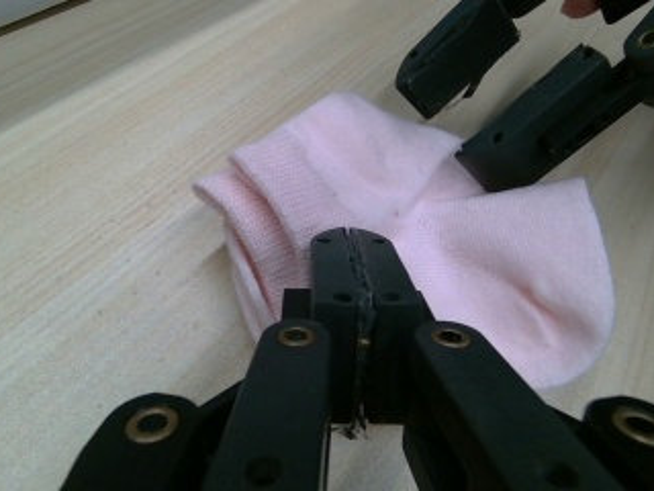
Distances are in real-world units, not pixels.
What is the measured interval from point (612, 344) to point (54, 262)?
0.161 metres

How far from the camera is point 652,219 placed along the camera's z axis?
0.166 meters

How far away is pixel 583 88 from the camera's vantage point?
0.120m

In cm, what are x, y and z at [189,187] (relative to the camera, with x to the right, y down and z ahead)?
(-4.3, -1.8, 13.8)

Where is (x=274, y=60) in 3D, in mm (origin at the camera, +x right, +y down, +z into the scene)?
(-21, -75, 178)

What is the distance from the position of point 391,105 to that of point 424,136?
4.6 centimetres

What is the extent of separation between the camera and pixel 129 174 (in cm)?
13.6

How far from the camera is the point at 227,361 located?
0.112m

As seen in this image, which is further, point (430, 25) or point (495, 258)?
point (430, 25)

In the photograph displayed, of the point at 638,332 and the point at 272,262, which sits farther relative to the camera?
the point at 638,332

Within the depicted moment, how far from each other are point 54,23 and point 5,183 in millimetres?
80

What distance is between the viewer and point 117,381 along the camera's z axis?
10.4 cm

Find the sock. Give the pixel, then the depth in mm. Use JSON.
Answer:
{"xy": [499, 254], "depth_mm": 105}

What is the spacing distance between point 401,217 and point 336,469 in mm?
62

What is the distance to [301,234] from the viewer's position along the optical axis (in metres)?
0.096

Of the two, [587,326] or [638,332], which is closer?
[587,326]

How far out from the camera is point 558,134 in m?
0.124

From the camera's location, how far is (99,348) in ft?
0.353
